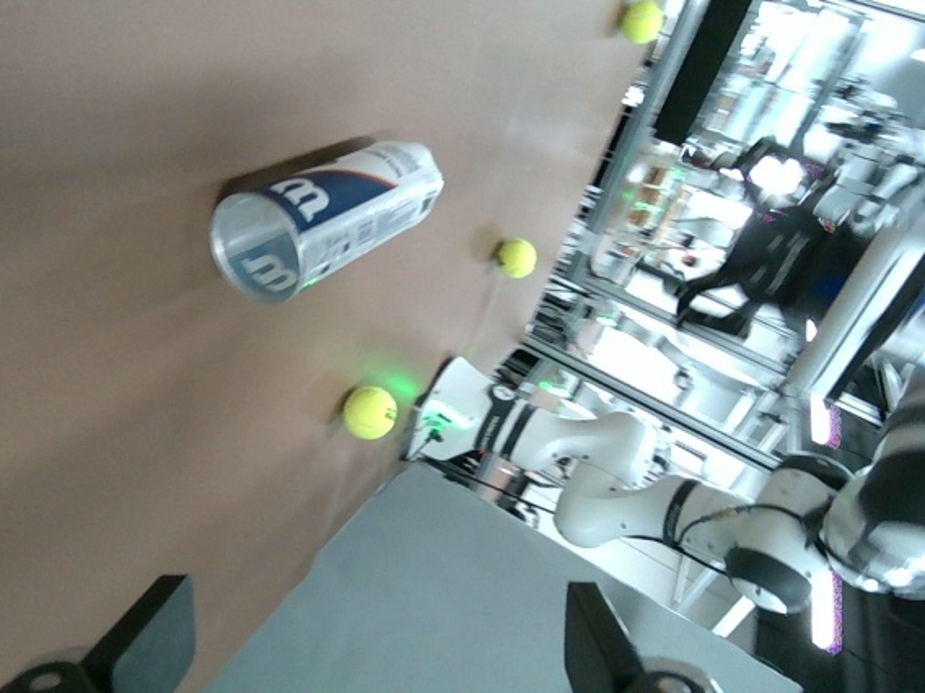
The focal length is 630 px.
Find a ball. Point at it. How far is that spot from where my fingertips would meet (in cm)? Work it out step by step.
Where the fingertips would meet: at (380, 616), depth: about 16.4 cm
Ball: at (370, 410), depth: about 77.5 cm
Ahead = object depth - fingertip depth = 77.5 - 16.4 = 61.1 cm
Right of the fingertips: about -5.1 cm
Down from the fingertips: about -2.2 cm
Distance = sqrt(ahead^2 + right^2 + down^2) = sqrt(61.1^2 + (-5.1)^2 + (-2.2)^2) = 61.4 cm
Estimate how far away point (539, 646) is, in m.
1.050
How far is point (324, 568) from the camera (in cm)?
104.0
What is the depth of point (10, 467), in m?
0.361
